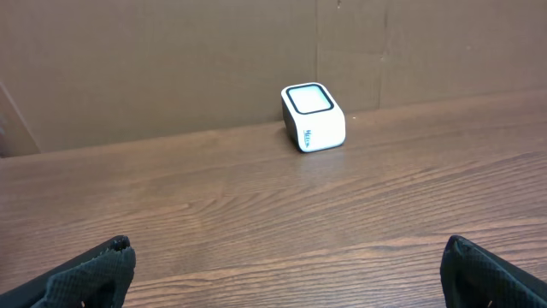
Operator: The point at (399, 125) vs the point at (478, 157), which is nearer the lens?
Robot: the point at (478, 157)
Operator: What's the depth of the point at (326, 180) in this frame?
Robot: approx. 16 in
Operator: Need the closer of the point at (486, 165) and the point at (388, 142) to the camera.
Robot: the point at (486, 165)
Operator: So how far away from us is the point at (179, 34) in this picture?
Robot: approx. 21 in
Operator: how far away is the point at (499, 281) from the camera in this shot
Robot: approx. 3 in
